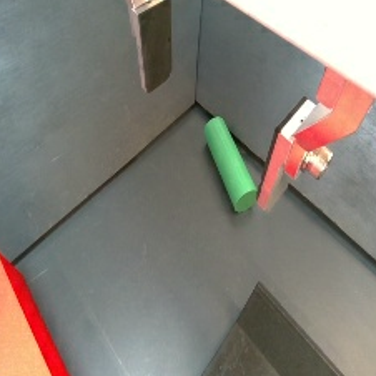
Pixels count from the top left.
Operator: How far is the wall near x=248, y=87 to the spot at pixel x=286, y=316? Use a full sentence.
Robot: The 3D distance between the wall near x=248, y=87 and the spot at pixel x=286, y=316 comes to 23.1 centimetres.
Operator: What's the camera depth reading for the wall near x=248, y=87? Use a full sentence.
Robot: In camera coordinates, the wall near x=248, y=87 has a depth of 36.2 centimetres.
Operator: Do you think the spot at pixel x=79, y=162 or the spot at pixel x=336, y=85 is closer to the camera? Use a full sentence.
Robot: Between the spot at pixel x=79, y=162 and the spot at pixel x=336, y=85, the lens is nearest to the spot at pixel x=336, y=85.
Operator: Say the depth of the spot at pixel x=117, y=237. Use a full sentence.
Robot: The spot at pixel x=117, y=237 sits 31.5 centimetres from the camera.
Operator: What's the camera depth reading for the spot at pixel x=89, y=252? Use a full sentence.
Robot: From the lens, the spot at pixel x=89, y=252 is about 30.7 centimetres away.
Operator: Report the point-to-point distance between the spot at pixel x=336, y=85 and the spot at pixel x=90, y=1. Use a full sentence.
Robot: A string stretched from the spot at pixel x=336, y=85 to the spot at pixel x=90, y=1 would measure 32.0 centimetres.
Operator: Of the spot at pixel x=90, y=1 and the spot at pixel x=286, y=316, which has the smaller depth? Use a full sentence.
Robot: In the comparison between the spot at pixel x=90, y=1 and the spot at pixel x=286, y=316, the closer to the camera is the spot at pixel x=286, y=316.
